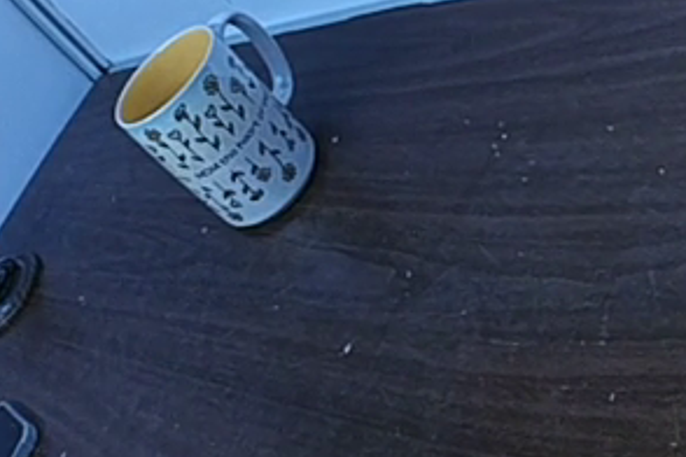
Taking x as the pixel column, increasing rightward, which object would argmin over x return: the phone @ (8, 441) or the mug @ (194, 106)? The phone
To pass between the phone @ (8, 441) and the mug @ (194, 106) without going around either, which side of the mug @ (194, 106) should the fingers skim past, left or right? Left
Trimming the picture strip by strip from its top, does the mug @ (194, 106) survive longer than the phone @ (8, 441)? No
